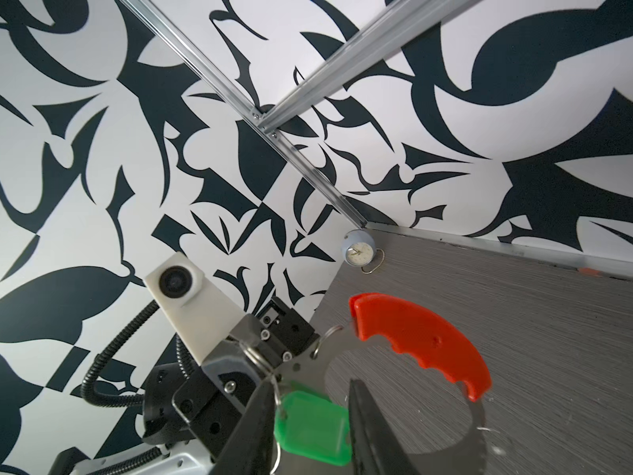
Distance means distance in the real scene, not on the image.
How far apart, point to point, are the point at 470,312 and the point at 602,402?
0.179 m

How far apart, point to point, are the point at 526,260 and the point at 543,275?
0.035 m

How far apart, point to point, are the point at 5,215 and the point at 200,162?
0.369 m

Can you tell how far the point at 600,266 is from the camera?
0.390 m

